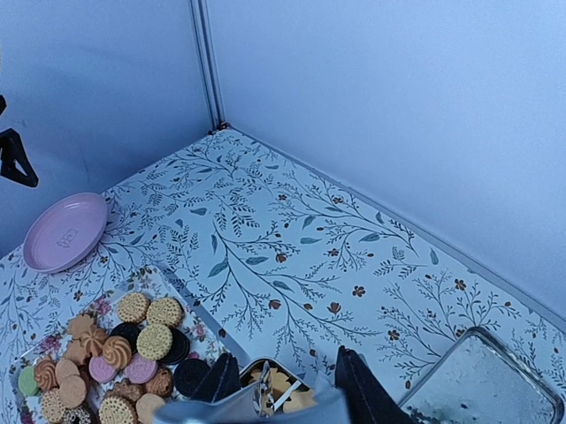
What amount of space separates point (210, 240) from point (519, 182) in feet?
1.430

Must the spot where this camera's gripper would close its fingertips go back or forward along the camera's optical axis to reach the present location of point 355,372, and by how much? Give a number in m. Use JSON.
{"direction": "back", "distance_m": 0.017}

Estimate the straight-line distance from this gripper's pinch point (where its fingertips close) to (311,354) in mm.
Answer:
247

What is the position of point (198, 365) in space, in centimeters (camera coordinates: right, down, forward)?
(-9.4, 17.0, 29.3)

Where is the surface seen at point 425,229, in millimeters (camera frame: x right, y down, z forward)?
(227, 30, 447)

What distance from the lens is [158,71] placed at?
0.588m

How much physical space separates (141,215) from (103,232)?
3.05 inches

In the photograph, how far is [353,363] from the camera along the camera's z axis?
0.081 meters

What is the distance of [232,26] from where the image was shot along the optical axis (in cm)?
53.3

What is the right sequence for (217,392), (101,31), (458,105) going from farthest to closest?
(101,31) > (458,105) > (217,392)

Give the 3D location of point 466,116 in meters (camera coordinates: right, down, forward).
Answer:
(0.221, -0.114, 0.308)

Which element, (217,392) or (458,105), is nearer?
(217,392)

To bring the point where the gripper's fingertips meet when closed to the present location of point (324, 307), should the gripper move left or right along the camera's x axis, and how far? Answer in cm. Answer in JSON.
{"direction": "right", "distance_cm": 4.8}

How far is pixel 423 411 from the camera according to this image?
246 millimetres

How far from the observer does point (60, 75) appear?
1.439 ft

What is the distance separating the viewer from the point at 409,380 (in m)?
0.276

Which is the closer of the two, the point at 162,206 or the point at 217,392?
the point at 217,392

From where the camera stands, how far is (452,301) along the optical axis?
0.340 meters

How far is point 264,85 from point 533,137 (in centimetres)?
47.6

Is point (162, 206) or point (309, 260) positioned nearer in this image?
point (309, 260)

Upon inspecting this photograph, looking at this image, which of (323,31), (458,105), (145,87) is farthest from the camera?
(145,87)

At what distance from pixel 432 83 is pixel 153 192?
1.662 feet

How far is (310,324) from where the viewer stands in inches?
13.40

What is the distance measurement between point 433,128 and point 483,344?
28.2 cm

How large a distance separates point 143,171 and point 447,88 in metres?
0.584

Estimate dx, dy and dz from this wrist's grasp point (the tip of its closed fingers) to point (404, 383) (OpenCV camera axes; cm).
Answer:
(13.0, 13.7, 18.1)

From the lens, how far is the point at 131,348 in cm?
30.6
